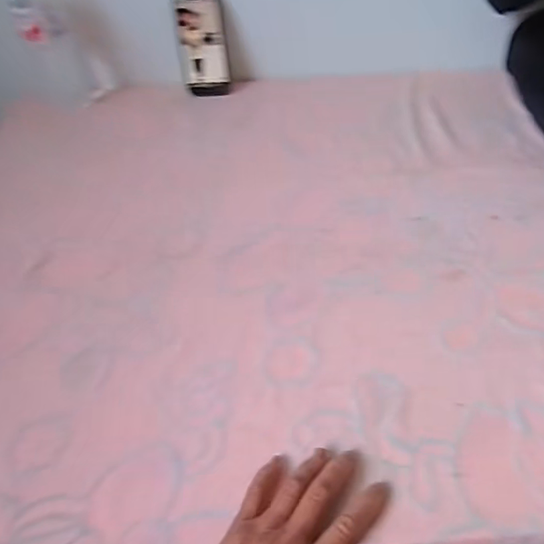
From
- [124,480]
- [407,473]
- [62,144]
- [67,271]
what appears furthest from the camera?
[62,144]

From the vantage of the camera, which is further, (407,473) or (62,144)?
(62,144)

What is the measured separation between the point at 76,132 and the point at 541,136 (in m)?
0.692

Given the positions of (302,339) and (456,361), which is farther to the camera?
(302,339)

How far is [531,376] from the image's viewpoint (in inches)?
16.06

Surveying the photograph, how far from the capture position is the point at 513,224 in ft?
1.832

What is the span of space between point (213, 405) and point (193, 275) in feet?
0.571

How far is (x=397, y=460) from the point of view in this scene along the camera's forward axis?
0.378 m

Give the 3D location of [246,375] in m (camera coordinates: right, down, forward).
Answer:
(-0.021, 0.097, 0.464)

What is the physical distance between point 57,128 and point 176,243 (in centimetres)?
36.1

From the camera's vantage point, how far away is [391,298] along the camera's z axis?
49.8cm

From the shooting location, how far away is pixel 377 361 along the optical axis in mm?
447

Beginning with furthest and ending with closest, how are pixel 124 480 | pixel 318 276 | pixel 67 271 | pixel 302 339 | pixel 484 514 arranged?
1. pixel 67 271
2. pixel 318 276
3. pixel 302 339
4. pixel 124 480
5. pixel 484 514

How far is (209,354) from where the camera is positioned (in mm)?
489

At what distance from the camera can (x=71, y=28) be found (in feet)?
2.769

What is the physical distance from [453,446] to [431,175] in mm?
392

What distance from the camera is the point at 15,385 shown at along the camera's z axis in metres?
0.501

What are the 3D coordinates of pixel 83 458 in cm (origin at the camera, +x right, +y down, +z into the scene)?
(-15.1, 15.6, 43.1)

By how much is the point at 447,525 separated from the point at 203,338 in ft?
0.926

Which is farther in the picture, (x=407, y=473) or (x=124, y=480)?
(x=124, y=480)

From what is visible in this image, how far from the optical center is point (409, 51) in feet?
3.410

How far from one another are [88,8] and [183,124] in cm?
23.2

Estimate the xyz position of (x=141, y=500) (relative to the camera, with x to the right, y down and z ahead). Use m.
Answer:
(-0.097, 0.177, 0.391)
